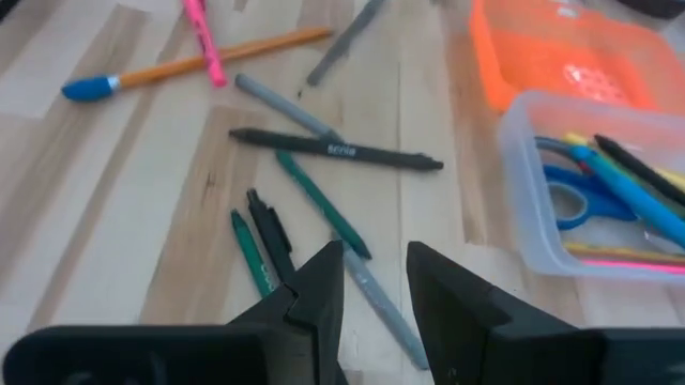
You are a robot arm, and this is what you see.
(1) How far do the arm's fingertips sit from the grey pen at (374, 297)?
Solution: 9.6 cm
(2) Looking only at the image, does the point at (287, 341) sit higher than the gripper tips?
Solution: no
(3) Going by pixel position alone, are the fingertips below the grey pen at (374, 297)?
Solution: no
